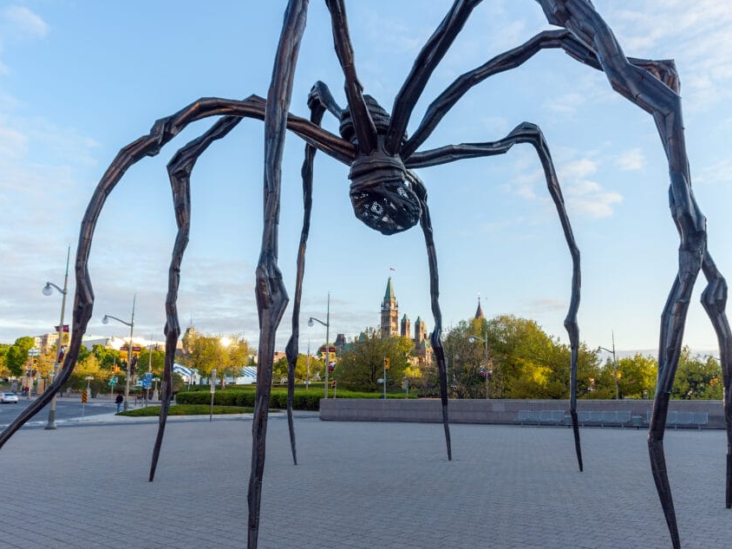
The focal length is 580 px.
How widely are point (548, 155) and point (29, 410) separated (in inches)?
229

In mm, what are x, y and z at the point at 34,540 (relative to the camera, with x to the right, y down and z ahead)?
(-2634, 2117, 4642)

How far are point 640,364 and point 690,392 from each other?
10.9 metres

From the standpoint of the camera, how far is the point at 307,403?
3307 centimetres

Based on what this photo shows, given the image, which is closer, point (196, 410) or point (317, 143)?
point (317, 143)

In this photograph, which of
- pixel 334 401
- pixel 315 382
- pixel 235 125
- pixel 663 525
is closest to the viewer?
pixel 663 525

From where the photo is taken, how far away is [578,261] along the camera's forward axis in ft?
21.1

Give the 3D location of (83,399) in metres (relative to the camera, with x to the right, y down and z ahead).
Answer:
(-15.33, 6.80, 31.75)

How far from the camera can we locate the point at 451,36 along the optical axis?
4.61 m

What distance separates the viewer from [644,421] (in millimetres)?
18709

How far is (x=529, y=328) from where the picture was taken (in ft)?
154

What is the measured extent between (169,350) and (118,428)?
15.4m

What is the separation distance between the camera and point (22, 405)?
159 ft

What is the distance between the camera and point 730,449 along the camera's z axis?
426 cm

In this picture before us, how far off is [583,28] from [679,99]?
0.70m

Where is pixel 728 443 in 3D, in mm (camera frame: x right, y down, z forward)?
(2744, 1279, 4265)

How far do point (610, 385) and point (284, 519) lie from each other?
114ft

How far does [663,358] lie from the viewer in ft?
9.72

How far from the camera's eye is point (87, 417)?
26801 mm

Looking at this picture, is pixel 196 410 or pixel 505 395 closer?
pixel 196 410

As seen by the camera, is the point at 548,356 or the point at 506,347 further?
the point at 506,347

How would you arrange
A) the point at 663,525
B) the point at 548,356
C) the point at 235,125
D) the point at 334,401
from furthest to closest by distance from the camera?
the point at 548,356 → the point at 334,401 → the point at 235,125 → the point at 663,525

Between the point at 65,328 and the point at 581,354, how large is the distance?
27370 mm
